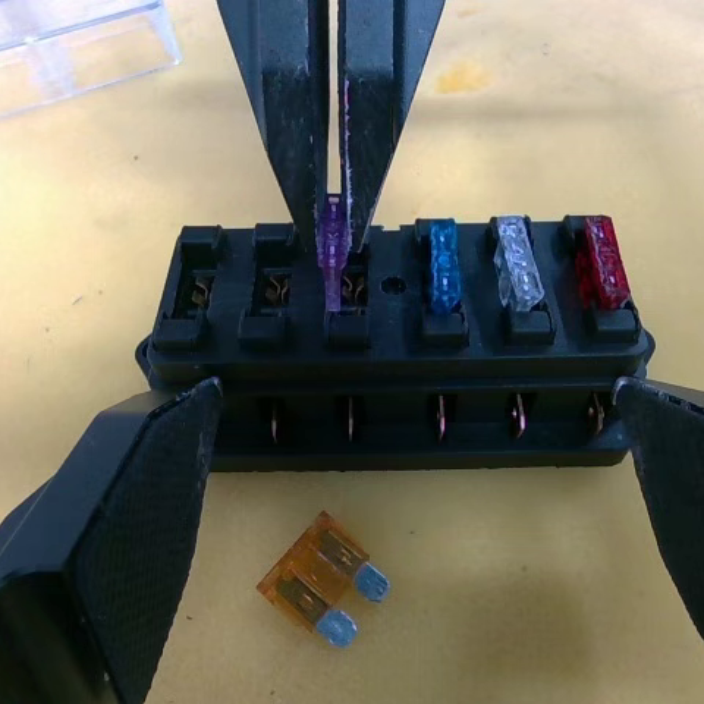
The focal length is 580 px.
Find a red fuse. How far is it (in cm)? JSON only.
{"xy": [603, 286], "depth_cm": 10.1}
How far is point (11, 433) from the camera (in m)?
0.128
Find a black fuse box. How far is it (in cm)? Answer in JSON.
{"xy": [379, 385], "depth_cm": 10.5}
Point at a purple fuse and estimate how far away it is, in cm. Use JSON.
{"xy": [332, 241], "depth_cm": 10.1}
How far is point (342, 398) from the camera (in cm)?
10.7
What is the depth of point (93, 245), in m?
0.162
